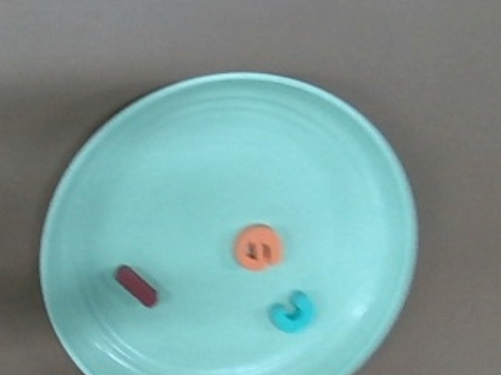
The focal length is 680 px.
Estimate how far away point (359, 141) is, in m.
0.35
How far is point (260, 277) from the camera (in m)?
0.38
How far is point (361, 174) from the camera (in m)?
0.36
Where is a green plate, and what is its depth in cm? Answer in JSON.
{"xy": [216, 155], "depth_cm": 35.3}
